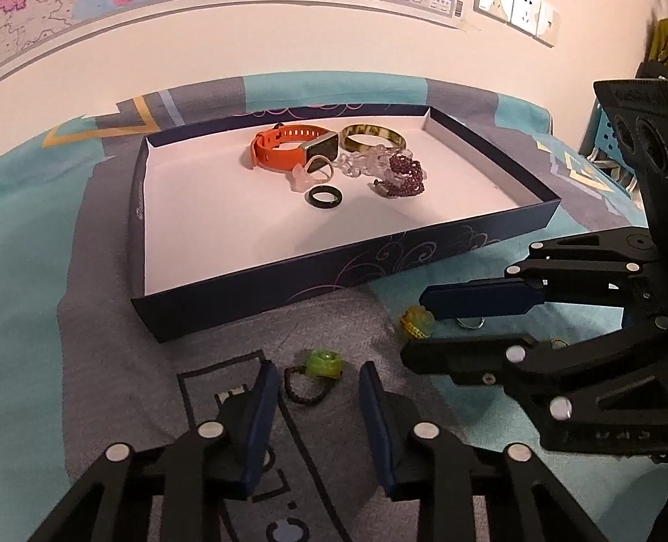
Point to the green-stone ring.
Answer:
(317, 374)

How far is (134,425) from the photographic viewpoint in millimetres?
99

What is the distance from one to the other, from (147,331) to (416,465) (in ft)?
0.417

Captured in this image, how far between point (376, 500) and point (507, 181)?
274 millimetres

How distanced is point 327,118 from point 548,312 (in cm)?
24.8

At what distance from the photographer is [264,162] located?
22.3 cm

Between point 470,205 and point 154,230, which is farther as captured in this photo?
point 470,205

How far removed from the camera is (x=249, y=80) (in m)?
0.297

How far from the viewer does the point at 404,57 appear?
35.7 cm

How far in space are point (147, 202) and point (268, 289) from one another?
13.2 centimetres

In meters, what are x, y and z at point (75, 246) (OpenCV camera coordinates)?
(-0.174, -0.020, 0.162)

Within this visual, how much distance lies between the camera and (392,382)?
12.8 centimetres

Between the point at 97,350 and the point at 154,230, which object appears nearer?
the point at 97,350

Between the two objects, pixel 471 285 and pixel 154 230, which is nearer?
pixel 471 285

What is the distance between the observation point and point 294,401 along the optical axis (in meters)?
0.118

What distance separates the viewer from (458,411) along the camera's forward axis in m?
0.121

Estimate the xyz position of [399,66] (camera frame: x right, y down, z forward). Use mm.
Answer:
(93, -283, 364)

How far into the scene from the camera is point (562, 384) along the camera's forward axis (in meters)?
0.073
